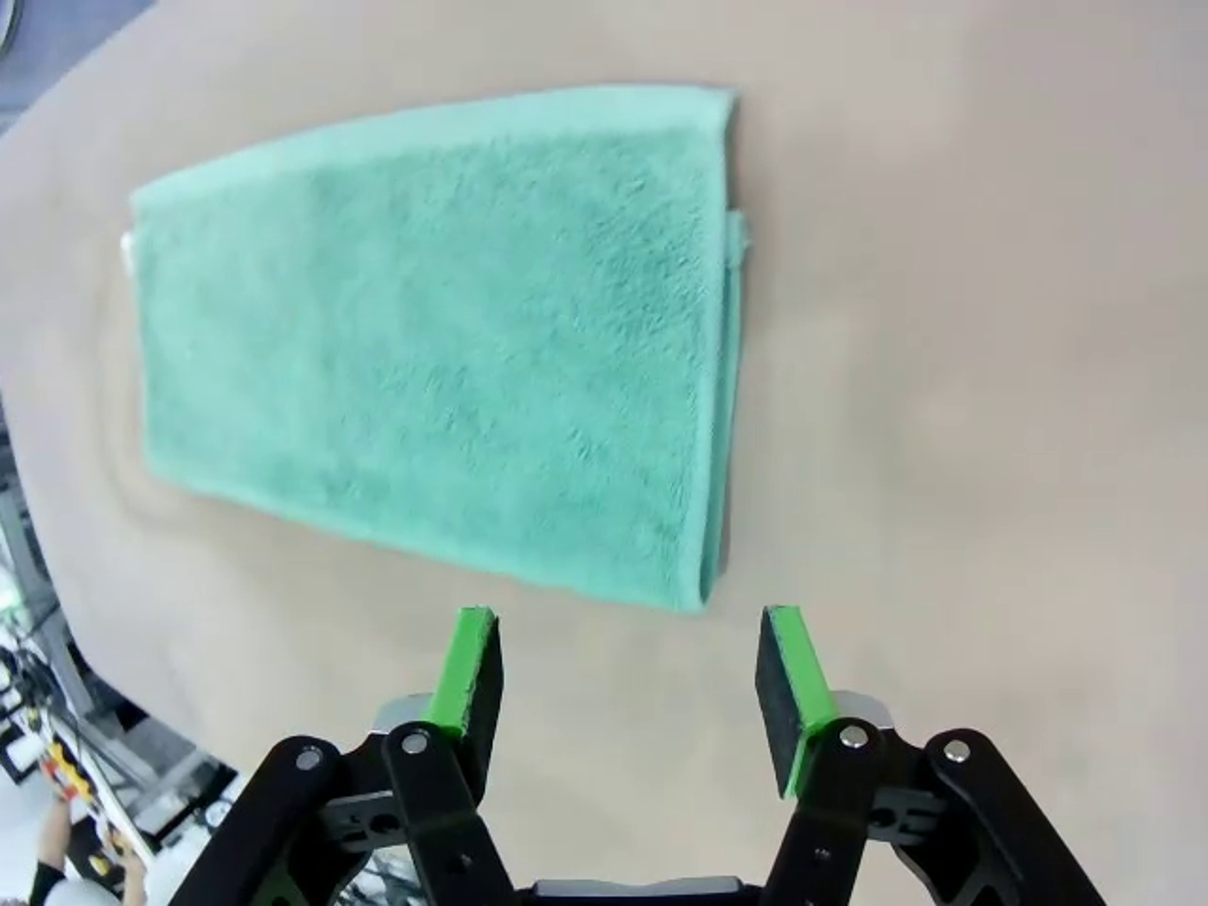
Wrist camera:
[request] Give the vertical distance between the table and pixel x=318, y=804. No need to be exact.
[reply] Measured up from the table, pixel x=318, y=804 is at 18 cm.
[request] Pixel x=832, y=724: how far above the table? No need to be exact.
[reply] Relative to the table, the height of pixel x=832, y=724 is 14 cm.
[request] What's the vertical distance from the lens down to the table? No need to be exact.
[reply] The lens's height over the table is 22 cm.
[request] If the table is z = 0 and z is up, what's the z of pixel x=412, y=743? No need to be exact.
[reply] Pixel x=412, y=743 is 16 cm above the table.
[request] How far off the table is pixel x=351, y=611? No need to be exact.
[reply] Measured up from the table, pixel x=351, y=611 is at 0 cm.
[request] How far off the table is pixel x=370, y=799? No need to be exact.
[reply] Measured up from the table, pixel x=370, y=799 is at 18 cm.
